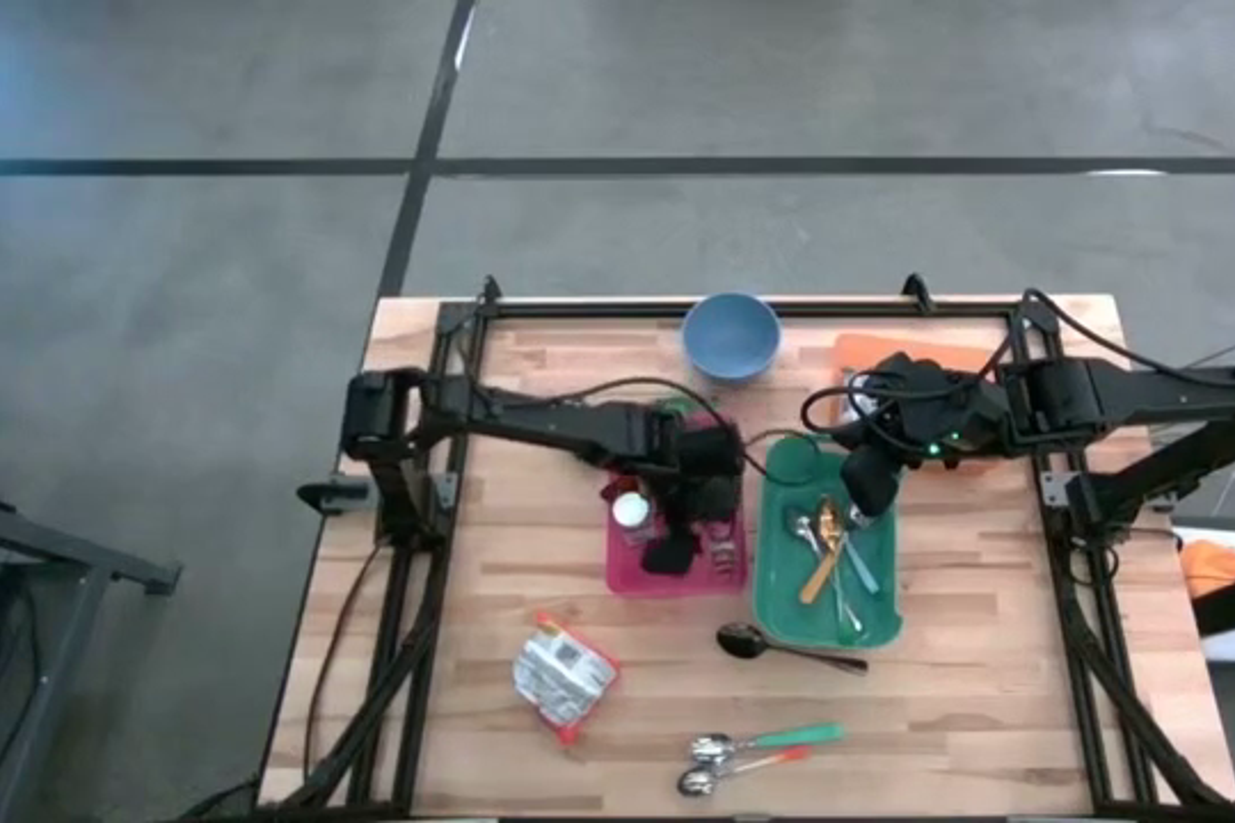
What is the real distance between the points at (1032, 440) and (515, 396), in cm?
47.8
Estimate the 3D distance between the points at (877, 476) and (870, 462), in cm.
1.5
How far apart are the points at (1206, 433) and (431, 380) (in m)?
0.79
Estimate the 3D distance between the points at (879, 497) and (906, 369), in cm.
12.5
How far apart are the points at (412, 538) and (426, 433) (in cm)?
31.0
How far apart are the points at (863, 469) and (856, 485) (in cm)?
1.8
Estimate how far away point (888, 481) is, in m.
0.69
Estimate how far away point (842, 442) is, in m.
0.78
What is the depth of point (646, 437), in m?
0.78
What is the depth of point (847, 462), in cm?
68.3
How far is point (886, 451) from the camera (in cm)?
71.6
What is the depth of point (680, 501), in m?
0.88
